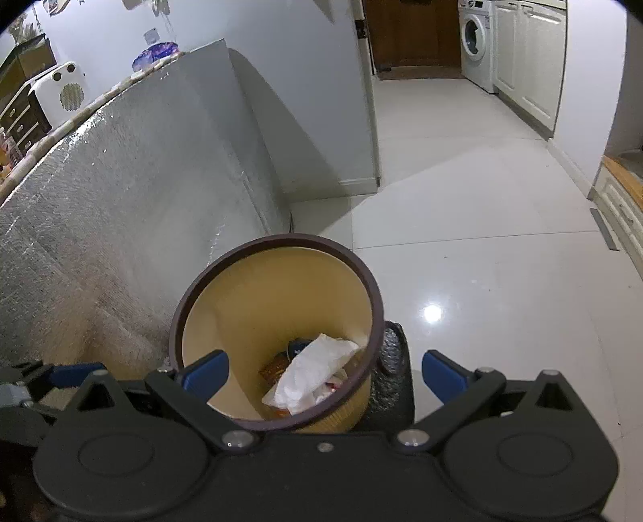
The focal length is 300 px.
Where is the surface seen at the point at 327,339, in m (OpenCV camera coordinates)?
(-0.001, 0.098, 0.479)

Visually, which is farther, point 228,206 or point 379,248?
point 379,248

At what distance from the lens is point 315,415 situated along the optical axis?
0.24 metres

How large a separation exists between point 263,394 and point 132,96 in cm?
56.3

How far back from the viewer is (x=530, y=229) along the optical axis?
947 millimetres

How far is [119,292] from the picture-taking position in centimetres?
34.3

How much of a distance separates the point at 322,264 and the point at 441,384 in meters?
0.29

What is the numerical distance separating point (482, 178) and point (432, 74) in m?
1.76

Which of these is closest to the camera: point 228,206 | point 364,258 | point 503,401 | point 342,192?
point 503,401

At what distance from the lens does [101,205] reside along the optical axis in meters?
0.31

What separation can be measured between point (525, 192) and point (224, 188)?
1.20 meters

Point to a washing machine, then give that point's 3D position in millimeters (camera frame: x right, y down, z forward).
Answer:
(476, 42), at (1179, -1876, 1593)

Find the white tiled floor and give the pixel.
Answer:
[482, 225]

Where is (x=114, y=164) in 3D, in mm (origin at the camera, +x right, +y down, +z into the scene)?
(-308, -165, 328)

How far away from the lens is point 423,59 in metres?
2.24

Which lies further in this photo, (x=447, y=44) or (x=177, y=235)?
(x=447, y=44)

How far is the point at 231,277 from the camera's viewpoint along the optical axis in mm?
394

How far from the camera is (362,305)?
0.35m

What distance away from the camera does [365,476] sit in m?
0.04

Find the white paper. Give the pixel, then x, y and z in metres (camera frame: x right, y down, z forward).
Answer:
(312, 372), at (-0.024, 0.139, 0.434)
